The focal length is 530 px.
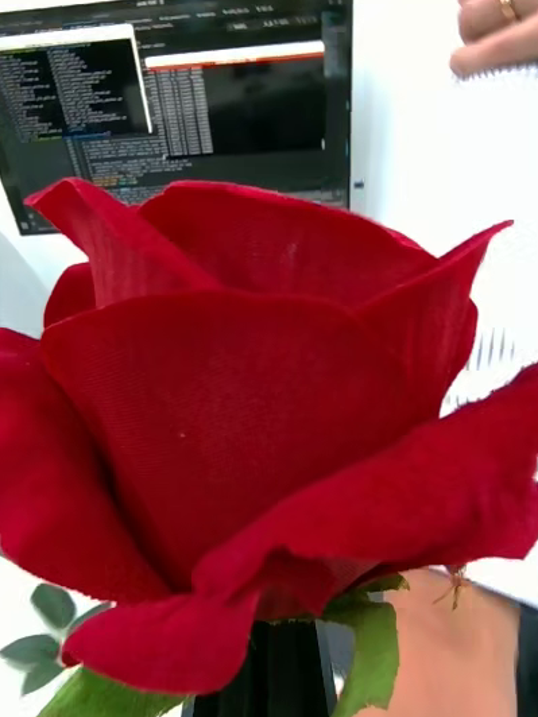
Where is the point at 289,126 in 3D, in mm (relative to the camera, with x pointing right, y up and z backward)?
(58, 672, -1518)

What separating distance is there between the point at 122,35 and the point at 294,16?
455mm

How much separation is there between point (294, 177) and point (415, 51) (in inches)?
18.54

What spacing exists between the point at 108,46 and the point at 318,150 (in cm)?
64.3

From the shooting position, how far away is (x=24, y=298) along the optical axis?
2536 millimetres

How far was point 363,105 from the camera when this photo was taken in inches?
62.42

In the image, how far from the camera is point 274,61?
4.616 feet

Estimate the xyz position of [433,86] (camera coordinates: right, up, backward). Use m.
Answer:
(0.466, 0.772, -1.500)

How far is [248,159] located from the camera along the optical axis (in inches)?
62.27

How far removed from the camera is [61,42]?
1.370 metres

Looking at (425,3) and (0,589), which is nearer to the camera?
(0,589)

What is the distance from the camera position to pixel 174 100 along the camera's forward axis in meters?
1.470

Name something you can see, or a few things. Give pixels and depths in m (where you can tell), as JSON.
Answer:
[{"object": "red rose", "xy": [258, 430]}, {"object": "monitor", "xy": [155, 100], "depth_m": 1.469}]

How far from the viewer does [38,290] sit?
2.472 metres

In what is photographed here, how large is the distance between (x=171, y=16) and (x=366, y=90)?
0.590 m

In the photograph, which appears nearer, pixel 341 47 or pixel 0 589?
pixel 0 589

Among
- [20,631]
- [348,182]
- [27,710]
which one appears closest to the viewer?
[27,710]

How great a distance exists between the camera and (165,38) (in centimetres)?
136.8
